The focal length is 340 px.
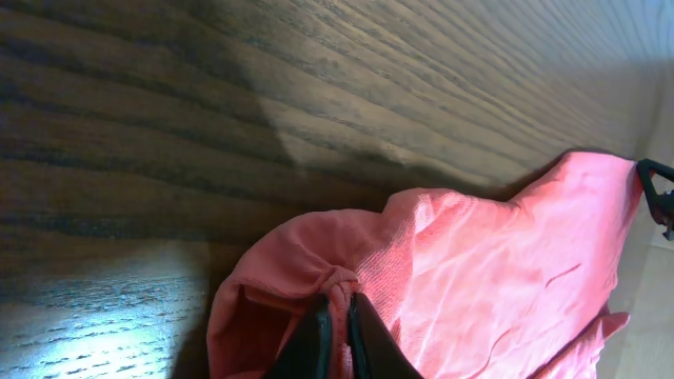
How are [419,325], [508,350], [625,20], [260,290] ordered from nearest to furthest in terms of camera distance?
[260,290] → [419,325] → [508,350] → [625,20]

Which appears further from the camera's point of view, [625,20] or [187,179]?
[625,20]

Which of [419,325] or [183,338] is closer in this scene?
[183,338]

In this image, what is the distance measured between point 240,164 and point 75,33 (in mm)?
51

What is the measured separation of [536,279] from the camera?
0.299m

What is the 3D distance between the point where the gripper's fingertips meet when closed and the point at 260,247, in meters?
0.035

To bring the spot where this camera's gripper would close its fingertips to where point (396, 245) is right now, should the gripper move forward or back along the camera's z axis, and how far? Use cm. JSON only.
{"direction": "forward", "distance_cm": 3.3}

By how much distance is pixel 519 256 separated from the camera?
10.31 inches

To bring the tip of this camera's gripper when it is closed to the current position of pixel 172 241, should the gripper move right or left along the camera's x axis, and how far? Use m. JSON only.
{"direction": "left", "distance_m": 0.048}

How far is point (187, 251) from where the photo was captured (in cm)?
10.3

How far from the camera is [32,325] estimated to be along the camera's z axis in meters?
0.082

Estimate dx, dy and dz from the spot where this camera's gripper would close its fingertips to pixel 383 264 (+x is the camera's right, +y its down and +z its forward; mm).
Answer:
(17, -7, 28)

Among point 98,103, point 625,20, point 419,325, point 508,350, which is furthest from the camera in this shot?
point 625,20

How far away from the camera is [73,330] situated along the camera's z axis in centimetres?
8.7

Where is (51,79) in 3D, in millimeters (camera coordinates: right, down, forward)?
(-64, -25, 76)

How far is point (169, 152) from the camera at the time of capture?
0.094 meters

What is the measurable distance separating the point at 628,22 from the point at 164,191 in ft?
1.537

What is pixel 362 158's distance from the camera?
14.3 centimetres

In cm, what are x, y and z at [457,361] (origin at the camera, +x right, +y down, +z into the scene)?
(8.1, 11.7, 23.2)

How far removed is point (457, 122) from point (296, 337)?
0.152 metres

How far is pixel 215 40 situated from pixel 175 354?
9.6cm

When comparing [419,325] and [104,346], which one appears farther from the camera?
[419,325]

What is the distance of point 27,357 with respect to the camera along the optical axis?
82mm

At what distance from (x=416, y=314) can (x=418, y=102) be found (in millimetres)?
111

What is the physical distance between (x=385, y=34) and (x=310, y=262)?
0.312ft

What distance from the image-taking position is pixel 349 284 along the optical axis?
3.84 inches

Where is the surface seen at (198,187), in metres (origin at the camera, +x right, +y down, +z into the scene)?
(-0.042, -0.001, 0.101)
